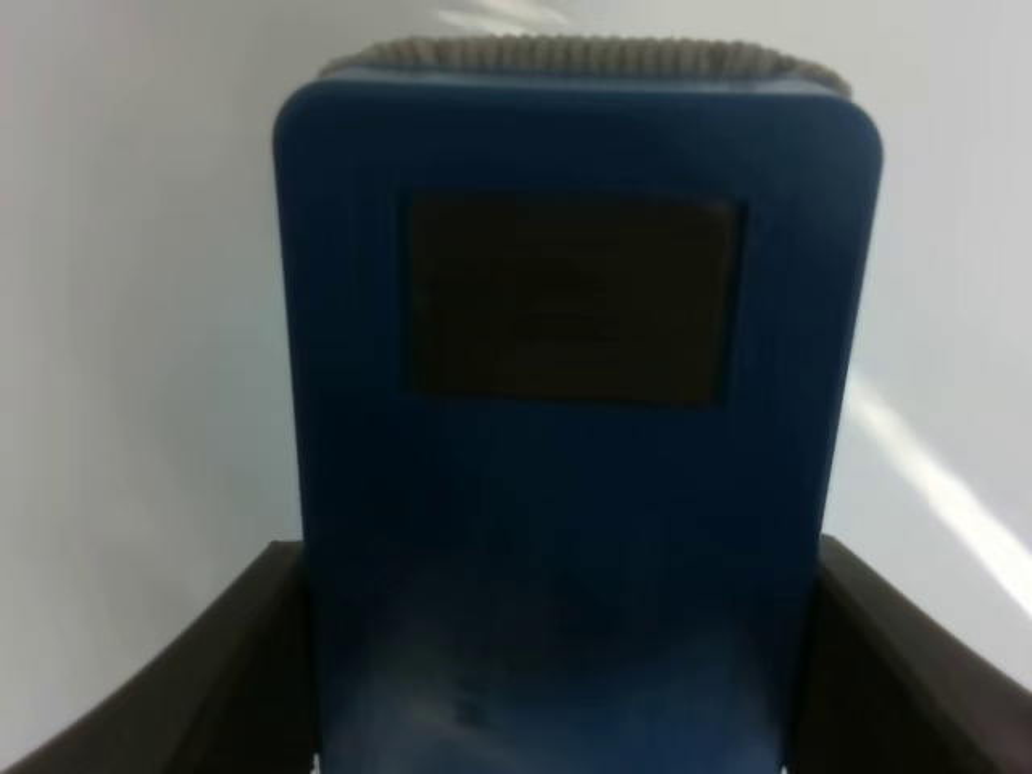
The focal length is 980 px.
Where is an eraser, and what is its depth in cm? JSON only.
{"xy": [571, 420], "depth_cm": 9.4}
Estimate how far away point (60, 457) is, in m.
0.232
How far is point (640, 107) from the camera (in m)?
0.084
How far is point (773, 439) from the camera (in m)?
0.095
